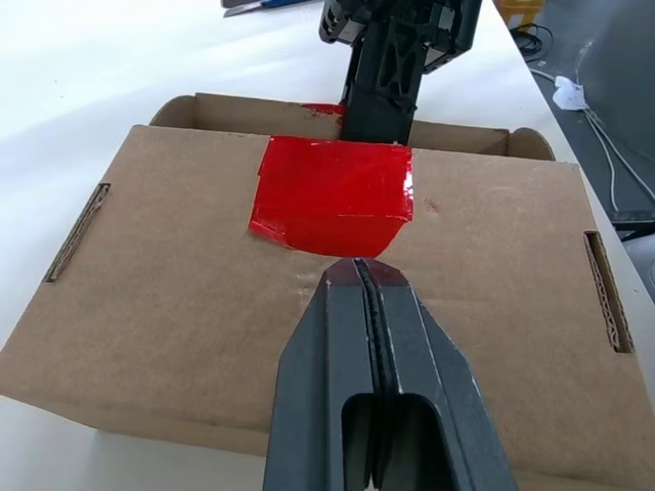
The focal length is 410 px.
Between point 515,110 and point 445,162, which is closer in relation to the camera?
point 445,162

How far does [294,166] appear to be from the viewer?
0.416 feet

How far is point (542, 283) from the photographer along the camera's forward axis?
0.358 ft

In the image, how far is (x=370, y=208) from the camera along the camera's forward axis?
0.117m

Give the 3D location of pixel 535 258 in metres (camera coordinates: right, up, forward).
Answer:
(0.059, -0.003, 0.114)

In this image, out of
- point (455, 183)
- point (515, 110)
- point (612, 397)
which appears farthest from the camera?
point (515, 110)

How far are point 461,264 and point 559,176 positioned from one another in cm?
5.2

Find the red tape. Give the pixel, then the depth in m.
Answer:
(333, 194), 0.120 m

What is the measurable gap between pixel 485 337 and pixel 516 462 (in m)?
0.028

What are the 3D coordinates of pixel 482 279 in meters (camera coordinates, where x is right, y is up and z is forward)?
(0.042, -0.009, 0.110)

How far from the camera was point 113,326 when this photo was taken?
4.09 inches

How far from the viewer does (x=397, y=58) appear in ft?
0.539

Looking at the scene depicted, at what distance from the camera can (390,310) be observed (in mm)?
69

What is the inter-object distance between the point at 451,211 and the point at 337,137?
0.090 metres

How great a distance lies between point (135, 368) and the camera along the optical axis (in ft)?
0.319

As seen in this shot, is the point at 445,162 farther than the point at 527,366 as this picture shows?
Yes

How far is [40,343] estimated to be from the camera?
102 mm

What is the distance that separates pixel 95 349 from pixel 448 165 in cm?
11.7
